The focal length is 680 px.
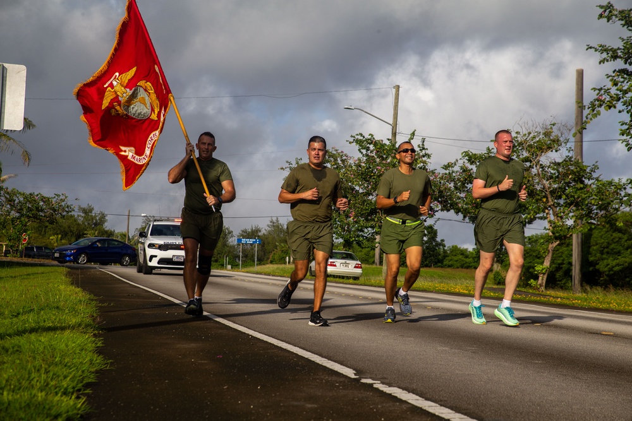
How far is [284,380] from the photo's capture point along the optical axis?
14.4 ft

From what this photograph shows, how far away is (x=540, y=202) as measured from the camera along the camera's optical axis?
23453mm

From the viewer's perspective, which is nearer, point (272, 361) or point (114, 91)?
point (272, 361)

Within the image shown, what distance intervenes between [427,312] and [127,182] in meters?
4.73

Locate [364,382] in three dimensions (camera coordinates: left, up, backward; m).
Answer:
(-0.31, -1.12, -4.39)

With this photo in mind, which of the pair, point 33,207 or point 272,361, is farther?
point 33,207

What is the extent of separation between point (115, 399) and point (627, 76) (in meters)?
13.3

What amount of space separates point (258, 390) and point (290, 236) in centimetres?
393

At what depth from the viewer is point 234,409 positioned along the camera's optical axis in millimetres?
3621

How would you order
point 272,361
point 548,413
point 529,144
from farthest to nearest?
point 529,144, point 272,361, point 548,413

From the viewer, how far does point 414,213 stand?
8.24 m

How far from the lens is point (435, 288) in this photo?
68.3ft

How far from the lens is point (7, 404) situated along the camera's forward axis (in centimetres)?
330

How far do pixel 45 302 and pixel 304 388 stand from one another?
5.66m

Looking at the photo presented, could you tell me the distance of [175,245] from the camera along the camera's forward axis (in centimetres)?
2069

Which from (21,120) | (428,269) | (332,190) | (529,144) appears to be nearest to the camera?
(21,120)

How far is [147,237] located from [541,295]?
12078 mm

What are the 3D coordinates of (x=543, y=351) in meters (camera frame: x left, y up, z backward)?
(-2.07, -1.28, -6.14)

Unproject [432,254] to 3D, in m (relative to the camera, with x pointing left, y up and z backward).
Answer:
(-12.32, -4.67, -71.38)

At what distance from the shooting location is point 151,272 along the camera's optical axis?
22.0 metres

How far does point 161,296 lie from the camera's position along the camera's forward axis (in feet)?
36.2

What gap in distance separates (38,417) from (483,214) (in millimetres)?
6154

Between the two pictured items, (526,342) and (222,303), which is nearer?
(526,342)
